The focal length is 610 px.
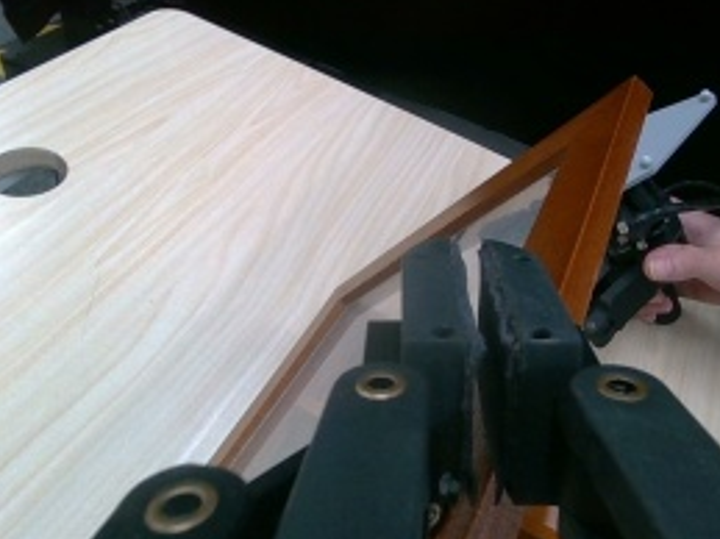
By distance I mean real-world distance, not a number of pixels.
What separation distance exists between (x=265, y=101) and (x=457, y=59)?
0.445 m

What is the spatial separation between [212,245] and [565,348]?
357 mm

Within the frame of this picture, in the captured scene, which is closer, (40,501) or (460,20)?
(40,501)

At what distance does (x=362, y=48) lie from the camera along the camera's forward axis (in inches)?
37.49

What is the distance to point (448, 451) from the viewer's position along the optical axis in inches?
3.22

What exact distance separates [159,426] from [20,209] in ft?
0.589

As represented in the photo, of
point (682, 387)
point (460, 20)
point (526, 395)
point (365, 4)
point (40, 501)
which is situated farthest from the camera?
point (365, 4)

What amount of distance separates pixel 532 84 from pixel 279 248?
0.562 meters

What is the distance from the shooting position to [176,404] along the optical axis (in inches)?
13.16

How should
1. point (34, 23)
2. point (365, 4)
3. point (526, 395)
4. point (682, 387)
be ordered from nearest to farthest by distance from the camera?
point (526, 395)
point (682, 387)
point (365, 4)
point (34, 23)

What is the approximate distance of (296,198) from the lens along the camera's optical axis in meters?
0.453

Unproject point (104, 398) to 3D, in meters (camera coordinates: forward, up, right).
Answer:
(0.329, -0.068, -0.133)

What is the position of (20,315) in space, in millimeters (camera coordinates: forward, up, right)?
(352, -25, -188)

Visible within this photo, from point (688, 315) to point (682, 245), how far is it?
0.450ft

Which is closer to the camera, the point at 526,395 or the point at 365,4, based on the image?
the point at 526,395

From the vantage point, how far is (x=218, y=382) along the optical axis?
347 millimetres

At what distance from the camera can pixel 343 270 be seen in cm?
41.6

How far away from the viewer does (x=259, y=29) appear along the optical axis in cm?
105.6

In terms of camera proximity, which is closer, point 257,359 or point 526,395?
point 526,395

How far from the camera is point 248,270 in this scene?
0.401m

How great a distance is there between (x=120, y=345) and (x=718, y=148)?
73.3 centimetres

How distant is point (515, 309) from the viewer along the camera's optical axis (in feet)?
0.276

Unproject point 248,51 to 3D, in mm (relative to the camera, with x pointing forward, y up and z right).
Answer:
(568, 204, -103)
